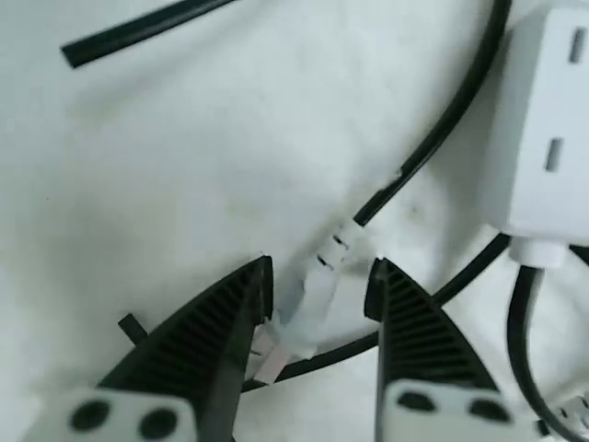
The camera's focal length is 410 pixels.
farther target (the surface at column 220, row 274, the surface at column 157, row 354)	surface at column 220, row 274
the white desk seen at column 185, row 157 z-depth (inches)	4.7
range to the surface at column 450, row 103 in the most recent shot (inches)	4.4
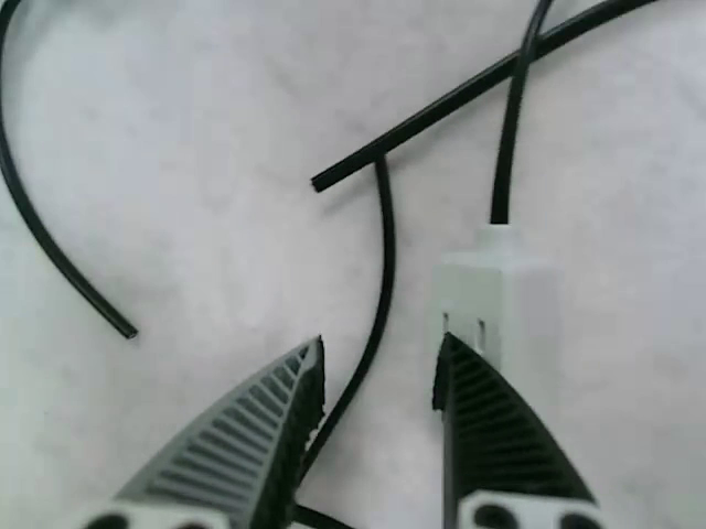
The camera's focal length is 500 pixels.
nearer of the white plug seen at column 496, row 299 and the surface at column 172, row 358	white plug seen at column 496, row 299
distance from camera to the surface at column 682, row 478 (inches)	5.4
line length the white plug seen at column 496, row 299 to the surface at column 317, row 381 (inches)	1.9
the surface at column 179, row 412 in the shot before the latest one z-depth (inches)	2.8
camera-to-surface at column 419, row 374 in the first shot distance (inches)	3.3
